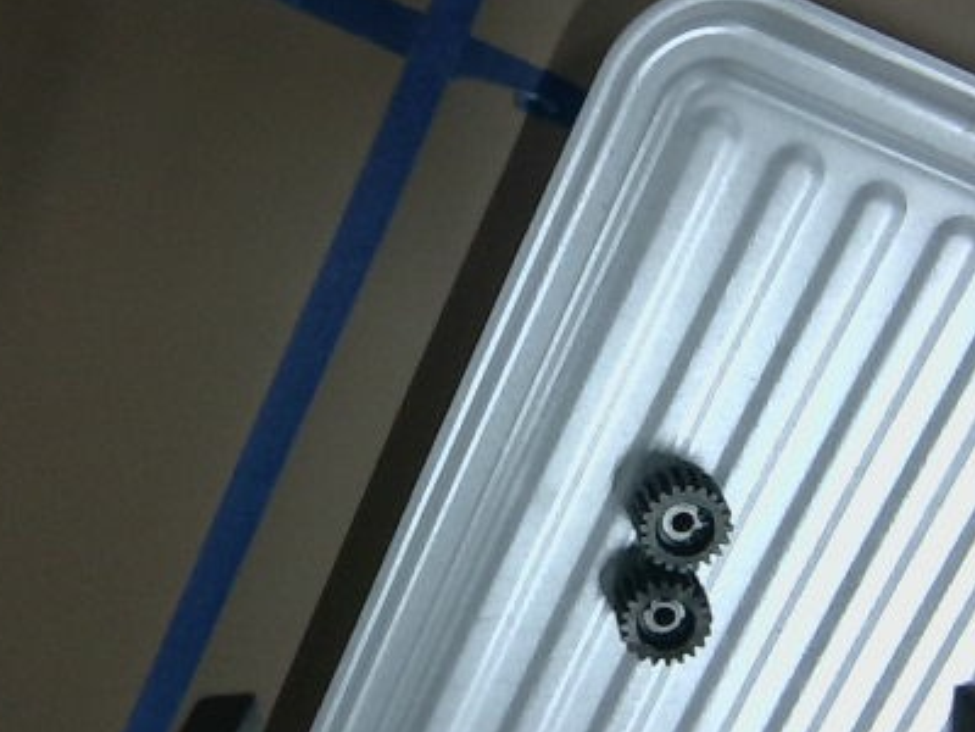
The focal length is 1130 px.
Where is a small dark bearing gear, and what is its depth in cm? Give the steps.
Location: (664, 606)
Endpoints: (615, 598), (708, 632)
Apparent span = √((708 - 615)² + (632 - 598)²) = 99 px
Real span ≈ 2.3 cm
Distance from the camera = focal length · real span / apparent span = 1130 · 2.3 / 99 = 26.3 cm
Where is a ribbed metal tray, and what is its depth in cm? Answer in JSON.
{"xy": [966, 345], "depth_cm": 25.4}
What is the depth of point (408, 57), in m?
0.239
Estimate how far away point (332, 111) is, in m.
0.241
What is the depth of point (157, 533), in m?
0.262
